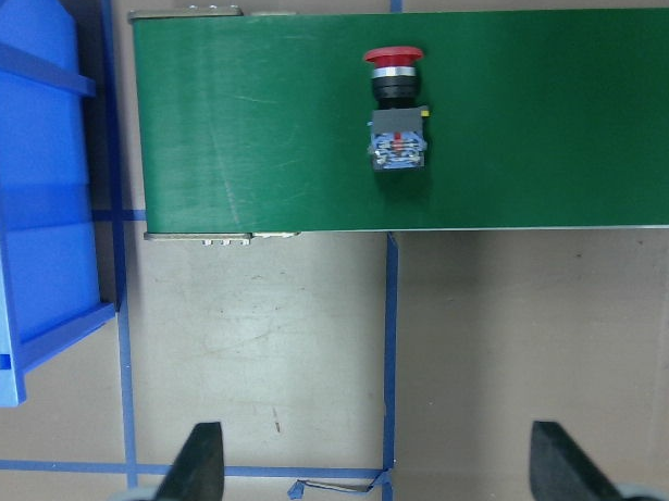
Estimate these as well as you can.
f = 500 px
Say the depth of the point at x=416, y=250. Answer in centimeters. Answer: 43.6 cm
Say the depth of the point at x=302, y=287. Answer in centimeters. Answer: 44.5 cm
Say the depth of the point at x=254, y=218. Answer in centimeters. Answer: 36.7 cm
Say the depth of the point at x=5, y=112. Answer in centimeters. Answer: 32.5 cm
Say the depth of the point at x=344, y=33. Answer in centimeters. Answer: 34.8 cm
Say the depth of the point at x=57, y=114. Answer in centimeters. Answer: 38.5 cm
